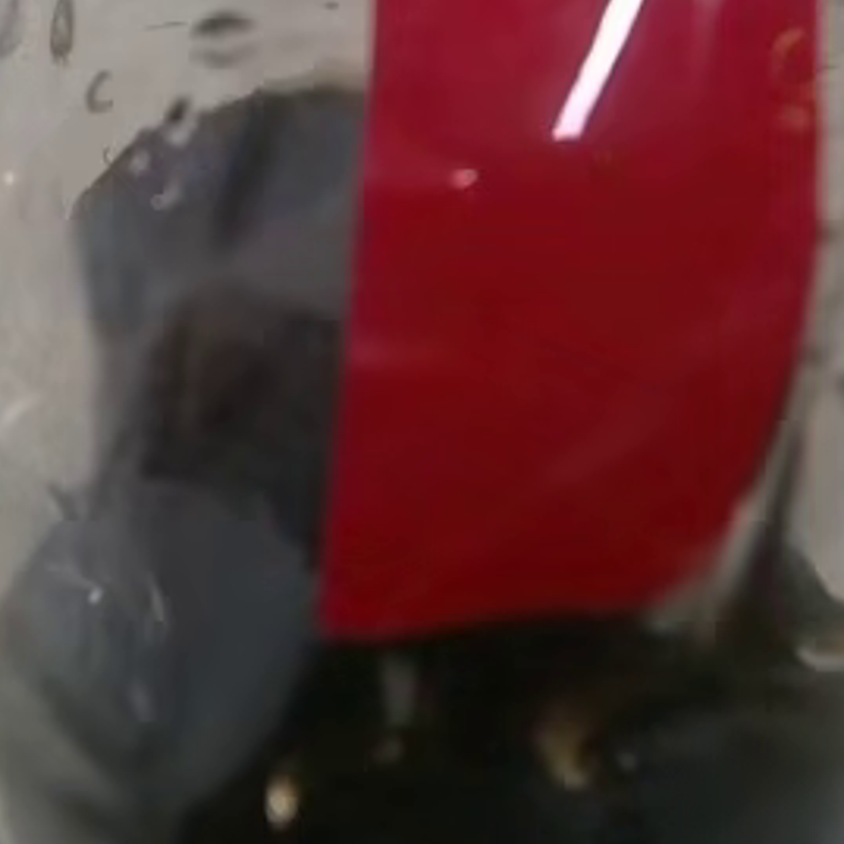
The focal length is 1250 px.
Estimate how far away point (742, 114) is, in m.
0.070
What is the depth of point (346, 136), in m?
0.098
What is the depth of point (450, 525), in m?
0.067
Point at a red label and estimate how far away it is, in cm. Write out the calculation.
Location: (588, 246)
Edge pixels: (378, 59), (812, 94)
Apparent span = √((812 − 378)² + (94 − 59)²) = 435 px
Real span ≈ 2.5 cm
Depth = focal length × real span ÷ apparent span = 1250 × 2.5 ÷ 435 = 7.2 cm
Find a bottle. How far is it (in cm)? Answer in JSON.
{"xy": [497, 293], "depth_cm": 6.9}
